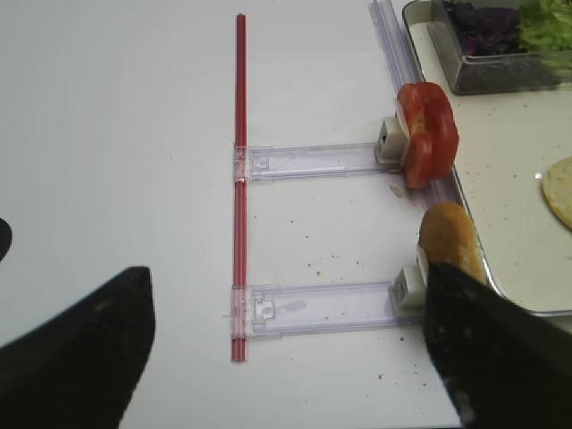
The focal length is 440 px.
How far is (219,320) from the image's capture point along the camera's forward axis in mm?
329

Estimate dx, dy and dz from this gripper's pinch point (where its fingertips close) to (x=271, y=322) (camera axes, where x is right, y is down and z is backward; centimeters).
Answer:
(-1.3, 6.8, -20.5)

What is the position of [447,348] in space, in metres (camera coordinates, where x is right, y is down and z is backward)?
(0.039, 0.037, -0.106)

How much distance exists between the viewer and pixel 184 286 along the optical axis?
13.53 inches

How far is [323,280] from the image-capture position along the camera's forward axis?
1.128 feet

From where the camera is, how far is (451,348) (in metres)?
0.104

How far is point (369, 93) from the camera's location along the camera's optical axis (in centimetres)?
45.3

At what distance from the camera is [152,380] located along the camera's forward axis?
307 mm

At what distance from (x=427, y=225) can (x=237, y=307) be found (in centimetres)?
15.2

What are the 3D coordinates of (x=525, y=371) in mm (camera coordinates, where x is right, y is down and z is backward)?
(40, 30, -75)

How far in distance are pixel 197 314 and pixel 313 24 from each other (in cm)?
35.7

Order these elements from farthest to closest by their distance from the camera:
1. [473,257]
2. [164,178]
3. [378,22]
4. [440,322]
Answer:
[378,22], [164,178], [473,257], [440,322]

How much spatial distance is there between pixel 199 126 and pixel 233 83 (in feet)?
0.218

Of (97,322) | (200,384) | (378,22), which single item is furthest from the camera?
(378,22)

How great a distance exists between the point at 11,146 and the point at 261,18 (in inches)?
11.95

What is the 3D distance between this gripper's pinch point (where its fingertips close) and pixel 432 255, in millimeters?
195

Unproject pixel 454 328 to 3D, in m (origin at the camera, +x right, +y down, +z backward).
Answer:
(0.039, 0.031, -0.102)

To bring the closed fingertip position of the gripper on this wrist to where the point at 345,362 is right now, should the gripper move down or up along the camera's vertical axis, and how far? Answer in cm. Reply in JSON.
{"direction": "down", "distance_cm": 9.1}

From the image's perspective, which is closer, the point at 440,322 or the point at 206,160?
the point at 440,322

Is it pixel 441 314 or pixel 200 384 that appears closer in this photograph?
pixel 441 314

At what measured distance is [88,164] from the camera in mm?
412

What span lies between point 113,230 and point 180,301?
0.299ft

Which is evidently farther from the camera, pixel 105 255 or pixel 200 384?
pixel 105 255

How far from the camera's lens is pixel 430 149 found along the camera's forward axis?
340mm

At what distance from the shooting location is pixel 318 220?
37.3 cm

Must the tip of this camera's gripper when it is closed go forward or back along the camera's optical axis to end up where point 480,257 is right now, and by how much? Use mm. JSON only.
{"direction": "forward", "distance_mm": 134}

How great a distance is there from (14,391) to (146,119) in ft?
1.332
